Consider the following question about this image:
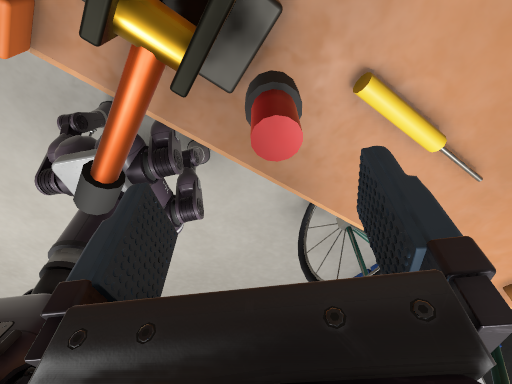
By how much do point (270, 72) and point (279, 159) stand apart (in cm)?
8.6

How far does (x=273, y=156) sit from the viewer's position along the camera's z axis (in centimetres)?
21.5

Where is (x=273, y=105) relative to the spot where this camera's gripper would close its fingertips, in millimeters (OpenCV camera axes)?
(13, -68, 73)

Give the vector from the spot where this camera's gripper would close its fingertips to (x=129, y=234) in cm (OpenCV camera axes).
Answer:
(-5.0, 1.4, -2.6)

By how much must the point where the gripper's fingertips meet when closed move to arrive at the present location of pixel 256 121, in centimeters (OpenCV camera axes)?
(0.0, -5.4, 6.9)

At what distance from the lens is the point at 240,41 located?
322 mm

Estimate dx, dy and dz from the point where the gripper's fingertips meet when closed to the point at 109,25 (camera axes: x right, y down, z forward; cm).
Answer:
(-12.8, -14.7, 10.4)

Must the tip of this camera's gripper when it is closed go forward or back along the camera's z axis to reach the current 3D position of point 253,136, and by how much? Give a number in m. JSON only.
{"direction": "forward", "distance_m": 0.072}

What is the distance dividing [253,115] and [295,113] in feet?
0.110

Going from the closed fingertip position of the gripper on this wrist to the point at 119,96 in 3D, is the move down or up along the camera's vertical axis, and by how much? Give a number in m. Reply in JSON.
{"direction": "up", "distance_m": 0.105}

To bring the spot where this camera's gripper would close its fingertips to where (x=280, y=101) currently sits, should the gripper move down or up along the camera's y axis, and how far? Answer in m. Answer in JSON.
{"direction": "up", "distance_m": 0.073}

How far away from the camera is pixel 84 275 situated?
8.8 cm

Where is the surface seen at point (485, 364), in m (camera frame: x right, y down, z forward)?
(0.040, 0.030, 0.047)

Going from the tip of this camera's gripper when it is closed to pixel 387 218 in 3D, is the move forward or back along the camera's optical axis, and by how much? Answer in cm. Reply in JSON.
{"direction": "back", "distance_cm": 3.8}

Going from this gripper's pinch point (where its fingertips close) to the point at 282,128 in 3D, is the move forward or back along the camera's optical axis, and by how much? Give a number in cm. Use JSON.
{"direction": "forward", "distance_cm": 6.7}

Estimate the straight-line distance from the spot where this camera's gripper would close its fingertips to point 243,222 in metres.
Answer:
1.725

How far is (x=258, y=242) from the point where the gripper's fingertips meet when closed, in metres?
1.888

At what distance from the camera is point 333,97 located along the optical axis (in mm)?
397

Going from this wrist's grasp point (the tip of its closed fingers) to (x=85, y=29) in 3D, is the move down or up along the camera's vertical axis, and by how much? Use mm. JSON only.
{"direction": "up", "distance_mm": 139}

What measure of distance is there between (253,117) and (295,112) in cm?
3.3
